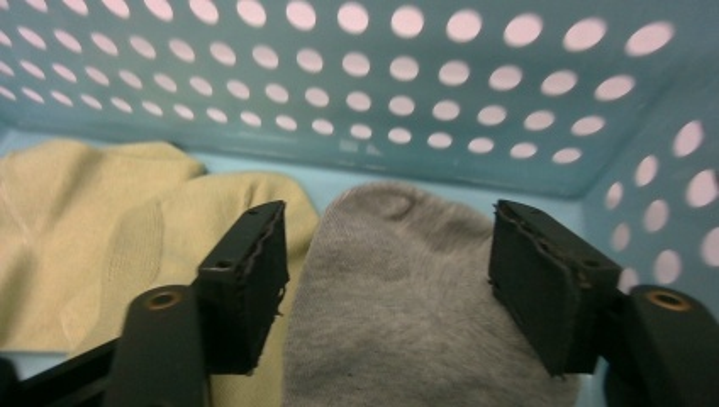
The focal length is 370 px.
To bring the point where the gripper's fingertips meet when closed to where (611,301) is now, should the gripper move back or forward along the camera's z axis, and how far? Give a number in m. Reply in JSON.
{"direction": "back", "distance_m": 0.046}

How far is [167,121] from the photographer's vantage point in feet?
0.522

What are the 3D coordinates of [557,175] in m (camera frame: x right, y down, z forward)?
(0.074, -0.011, 0.137)

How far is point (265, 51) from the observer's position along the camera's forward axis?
0.382 feet

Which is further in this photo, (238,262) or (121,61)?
(121,61)

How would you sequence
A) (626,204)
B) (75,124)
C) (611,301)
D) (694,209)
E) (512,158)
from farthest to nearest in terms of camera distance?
(75,124) → (512,158) → (626,204) → (694,209) → (611,301)

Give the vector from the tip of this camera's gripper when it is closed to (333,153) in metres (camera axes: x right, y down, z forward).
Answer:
(-0.019, -0.027, 0.042)

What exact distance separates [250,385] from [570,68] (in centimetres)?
11.9

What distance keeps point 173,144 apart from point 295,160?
0.059m

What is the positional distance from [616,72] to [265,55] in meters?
0.102

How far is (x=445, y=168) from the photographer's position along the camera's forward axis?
0.148 meters

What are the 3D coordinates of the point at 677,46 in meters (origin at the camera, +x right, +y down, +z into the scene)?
(0.079, -0.039, 0.091)

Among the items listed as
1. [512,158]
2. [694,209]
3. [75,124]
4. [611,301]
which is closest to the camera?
[611,301]

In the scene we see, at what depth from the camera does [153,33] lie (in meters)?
0.119

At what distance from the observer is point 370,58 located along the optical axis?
11.1 cm

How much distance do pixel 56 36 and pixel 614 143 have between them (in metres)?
0.193

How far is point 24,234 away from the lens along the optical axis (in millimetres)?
140

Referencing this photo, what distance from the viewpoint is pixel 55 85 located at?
0.153 m

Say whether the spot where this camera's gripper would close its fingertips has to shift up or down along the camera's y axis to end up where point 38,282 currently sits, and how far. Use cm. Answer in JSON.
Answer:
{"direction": "down", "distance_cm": 2.2}

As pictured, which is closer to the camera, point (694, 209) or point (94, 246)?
point (694, 209)

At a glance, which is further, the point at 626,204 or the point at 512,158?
the point at 512,158

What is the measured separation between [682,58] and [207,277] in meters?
0.123

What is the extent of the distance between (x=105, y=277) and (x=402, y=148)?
11.7 centimetres

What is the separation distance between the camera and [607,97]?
0.107 metres

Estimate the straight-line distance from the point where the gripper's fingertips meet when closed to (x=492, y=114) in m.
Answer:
0.051

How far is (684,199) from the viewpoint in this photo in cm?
9.4

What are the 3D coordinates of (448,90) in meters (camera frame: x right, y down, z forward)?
(0.028, -0.036, 0.116)
